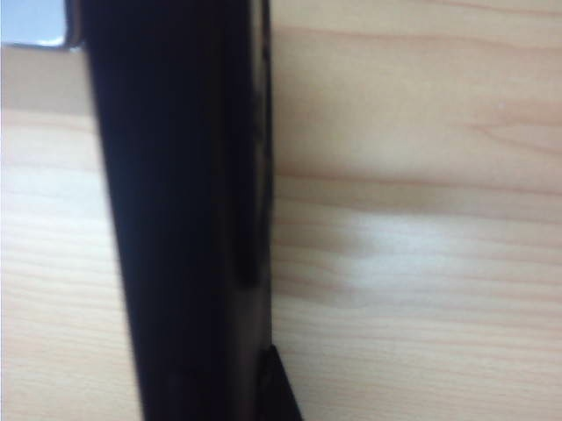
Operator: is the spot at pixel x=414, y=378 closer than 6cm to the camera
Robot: no
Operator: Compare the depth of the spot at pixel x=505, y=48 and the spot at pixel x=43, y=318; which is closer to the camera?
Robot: spot at pixel x=505, y=48
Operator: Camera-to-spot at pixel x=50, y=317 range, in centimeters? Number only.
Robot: 13.7
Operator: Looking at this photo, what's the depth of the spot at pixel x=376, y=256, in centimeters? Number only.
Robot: 12.4
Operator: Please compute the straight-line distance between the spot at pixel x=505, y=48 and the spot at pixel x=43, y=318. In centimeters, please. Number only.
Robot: 16.4
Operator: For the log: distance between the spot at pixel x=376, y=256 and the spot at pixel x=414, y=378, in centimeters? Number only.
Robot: 4.9
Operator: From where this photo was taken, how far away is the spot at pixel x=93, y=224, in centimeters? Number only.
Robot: 12.5
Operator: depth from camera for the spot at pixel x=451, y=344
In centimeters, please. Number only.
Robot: 13.3
